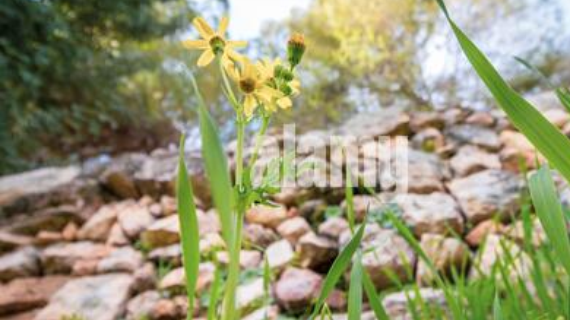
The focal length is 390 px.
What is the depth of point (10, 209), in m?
1.613
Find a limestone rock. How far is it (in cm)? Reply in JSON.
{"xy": [88, 300], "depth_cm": 112.3}
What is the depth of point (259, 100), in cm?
37.6
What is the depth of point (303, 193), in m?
1.557
